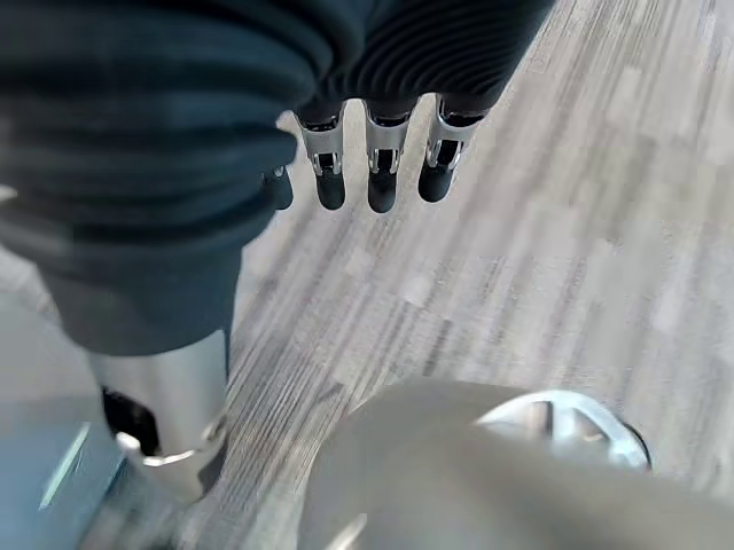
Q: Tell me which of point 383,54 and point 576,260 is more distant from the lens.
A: point 576,260
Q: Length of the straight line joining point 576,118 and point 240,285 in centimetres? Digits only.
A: 67.8
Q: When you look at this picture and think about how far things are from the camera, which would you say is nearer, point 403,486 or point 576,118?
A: point 403,486
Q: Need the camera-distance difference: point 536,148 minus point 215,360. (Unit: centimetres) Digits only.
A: 58.9
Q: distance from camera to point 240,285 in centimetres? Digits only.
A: 61.5
